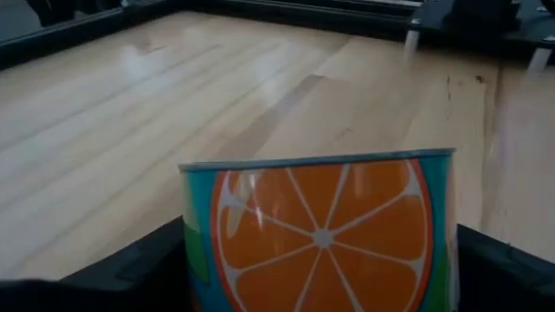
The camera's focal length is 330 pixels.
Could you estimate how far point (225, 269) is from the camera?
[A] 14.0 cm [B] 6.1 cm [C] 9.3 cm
[B] 6.1 cm
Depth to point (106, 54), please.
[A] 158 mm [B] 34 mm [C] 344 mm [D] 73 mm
[C] 344 mm
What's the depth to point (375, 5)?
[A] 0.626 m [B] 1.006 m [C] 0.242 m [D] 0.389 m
[D] 0.389 m
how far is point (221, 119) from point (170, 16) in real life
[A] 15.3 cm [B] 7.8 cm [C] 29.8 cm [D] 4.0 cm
[C] 29.8 cm
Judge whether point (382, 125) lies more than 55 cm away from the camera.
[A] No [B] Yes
[A] No
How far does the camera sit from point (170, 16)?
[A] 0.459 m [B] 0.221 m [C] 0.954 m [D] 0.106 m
[A] 0.459 m
